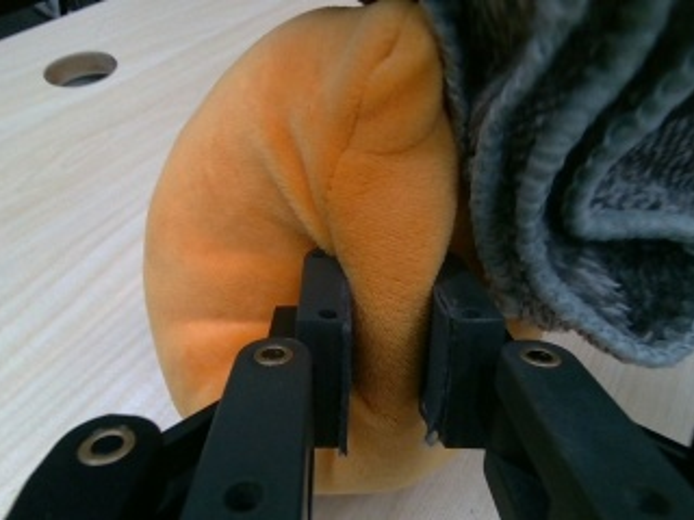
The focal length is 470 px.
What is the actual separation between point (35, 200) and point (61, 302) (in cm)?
7.6

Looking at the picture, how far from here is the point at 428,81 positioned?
0.300ft

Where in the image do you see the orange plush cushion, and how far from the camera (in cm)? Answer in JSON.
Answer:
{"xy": [291, 217], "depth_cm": 9.4}

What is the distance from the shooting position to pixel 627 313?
98 mm

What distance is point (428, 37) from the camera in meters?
0.081

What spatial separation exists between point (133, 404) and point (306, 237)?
12.7 centimetres

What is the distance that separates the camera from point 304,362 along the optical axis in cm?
6.9

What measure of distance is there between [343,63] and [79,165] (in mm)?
243

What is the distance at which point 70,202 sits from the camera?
0.248 m

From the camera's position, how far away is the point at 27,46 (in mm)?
355

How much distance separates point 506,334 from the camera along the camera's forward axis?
8.1 centimetres

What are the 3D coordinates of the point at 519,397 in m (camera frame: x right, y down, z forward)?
(0.024, 0.019, 0.066)

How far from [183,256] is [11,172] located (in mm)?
225

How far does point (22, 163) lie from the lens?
10.53 inches

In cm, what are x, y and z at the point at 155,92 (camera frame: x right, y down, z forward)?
(-13.1, -11.5, 31.8)

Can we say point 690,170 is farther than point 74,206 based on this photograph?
No

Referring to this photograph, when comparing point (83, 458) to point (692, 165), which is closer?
point (83, 458)
